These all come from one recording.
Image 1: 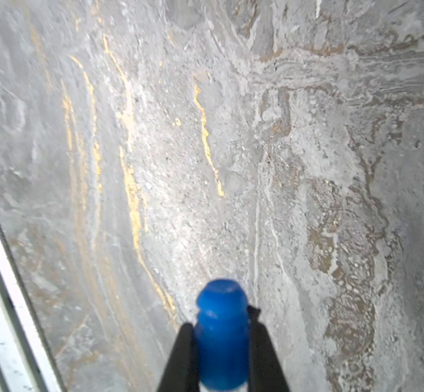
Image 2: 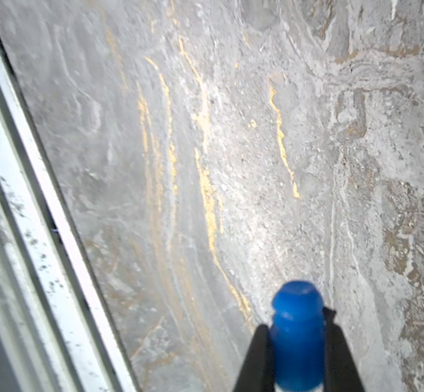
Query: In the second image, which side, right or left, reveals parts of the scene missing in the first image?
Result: Left
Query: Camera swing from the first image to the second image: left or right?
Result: Left
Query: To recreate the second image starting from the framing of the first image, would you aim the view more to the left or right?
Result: Left
